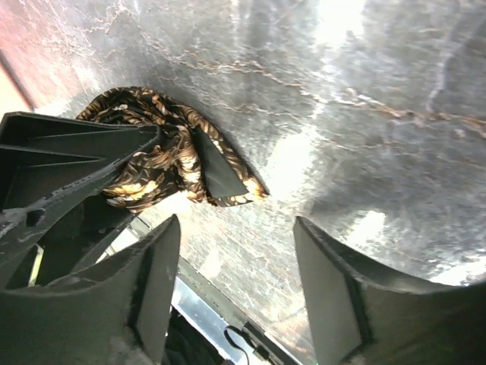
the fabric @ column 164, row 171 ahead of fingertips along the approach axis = 1.4 in
